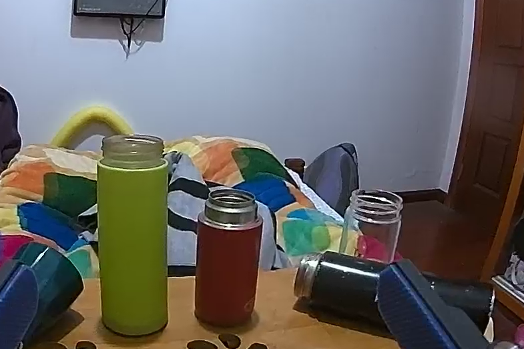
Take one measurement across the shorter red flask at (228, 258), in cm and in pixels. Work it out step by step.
True size ~ 5.8 cm
Edges: (196, 257), (259, 259)
Size in pixels = sqrt((259 - 196)**2 + (259 - 257)**2) = 63 px
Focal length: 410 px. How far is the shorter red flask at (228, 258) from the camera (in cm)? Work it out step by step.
Distance = focal length * true size / size in pixels = 410 * 5.8 / 63 = 37.7 cm
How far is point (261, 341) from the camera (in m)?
0.352
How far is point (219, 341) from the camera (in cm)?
35.2
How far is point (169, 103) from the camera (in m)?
1.920
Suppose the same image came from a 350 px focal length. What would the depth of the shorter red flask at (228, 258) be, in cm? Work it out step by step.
Distance = focal length * true size / size in pixels = 350 * 5.8 / 63 = 32.2 cm
